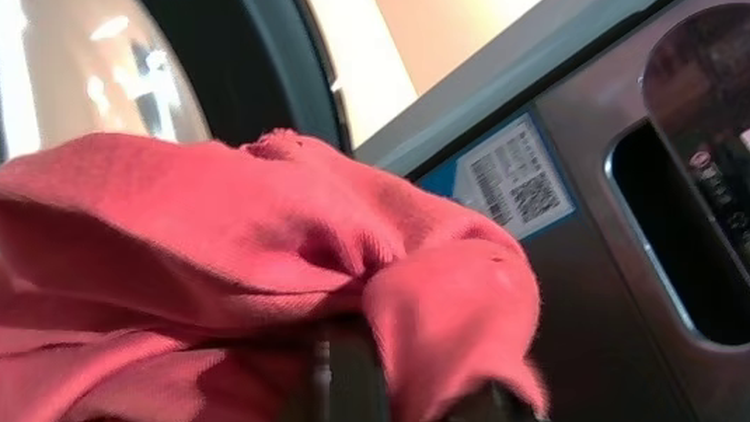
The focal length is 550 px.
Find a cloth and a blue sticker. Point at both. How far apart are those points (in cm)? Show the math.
Cloth: at (230, 247), depth: about 10.6 cm
Blue sticker: at (506, 177), depth: about 26.3 cm
Difference across the image: about 11.2 cm
Depth difference = 26.3 - 10.6 = 15.7 cm
Total distance = sqrt(difference across the image^2 + depth difference^2) = sqrt(11.2^2 + 15.7^2) = 19.3 cm
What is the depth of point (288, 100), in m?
0.207
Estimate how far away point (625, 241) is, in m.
0.225
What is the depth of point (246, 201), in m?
0.109
